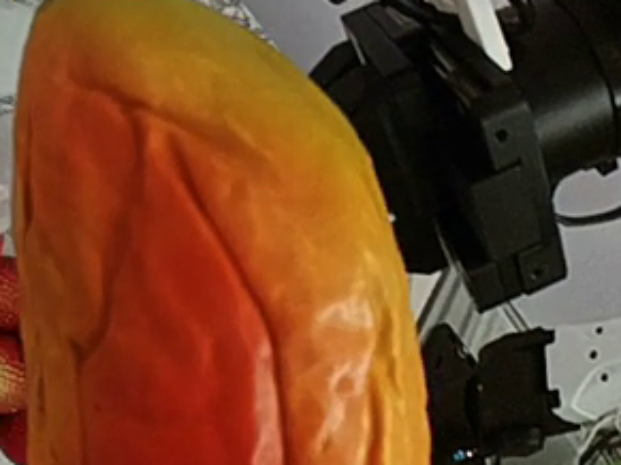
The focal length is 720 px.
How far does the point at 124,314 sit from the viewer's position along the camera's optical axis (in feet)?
0.207

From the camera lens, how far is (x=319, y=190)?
2.65 inches

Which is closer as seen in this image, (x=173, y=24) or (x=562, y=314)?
(x=173, y=24)

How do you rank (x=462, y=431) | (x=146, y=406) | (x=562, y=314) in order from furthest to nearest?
1. (x=562, y=314)
2. (x=462, y=431)
3. (x=146, y=406)

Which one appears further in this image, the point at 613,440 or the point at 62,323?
the point at 613,440

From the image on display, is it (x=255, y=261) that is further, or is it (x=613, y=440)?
(x=613, y=440)

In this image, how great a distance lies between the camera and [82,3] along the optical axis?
69 mm

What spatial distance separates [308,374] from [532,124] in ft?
0.445

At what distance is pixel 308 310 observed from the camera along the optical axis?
0.064 m

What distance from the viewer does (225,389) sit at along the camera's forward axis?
0.062 metres

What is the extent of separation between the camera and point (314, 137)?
70 mm

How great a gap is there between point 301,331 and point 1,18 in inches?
18.60

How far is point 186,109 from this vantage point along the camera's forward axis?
0.065 meters

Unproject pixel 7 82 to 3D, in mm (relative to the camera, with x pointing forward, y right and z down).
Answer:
(442, -201, -98)

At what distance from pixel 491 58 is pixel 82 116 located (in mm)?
144

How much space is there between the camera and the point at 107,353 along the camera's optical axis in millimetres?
63

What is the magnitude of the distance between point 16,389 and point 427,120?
0.678ft

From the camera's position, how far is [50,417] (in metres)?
0.066

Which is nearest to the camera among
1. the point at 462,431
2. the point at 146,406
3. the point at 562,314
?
the point at 146,406

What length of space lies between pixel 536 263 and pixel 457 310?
1.666ft

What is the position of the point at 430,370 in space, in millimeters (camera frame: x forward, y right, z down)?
(625, 106, 121)

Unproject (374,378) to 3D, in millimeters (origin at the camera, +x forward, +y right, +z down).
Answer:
(68, 6, 14)

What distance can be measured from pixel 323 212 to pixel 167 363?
0.020m
